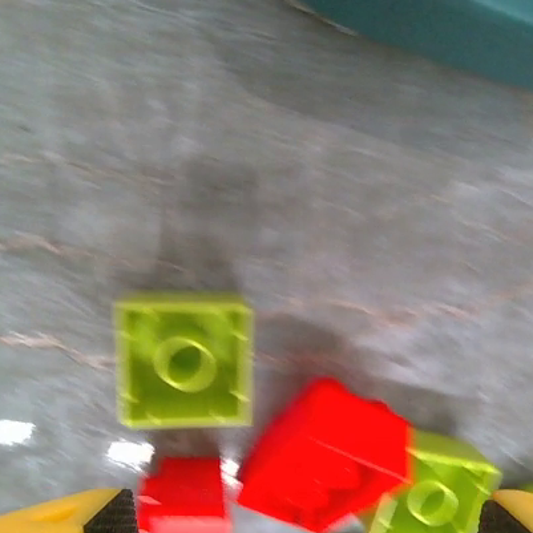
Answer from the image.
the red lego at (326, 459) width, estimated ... 0.04 metres
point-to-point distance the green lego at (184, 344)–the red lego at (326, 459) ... 0.05 metres
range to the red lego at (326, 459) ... 0.14 metres
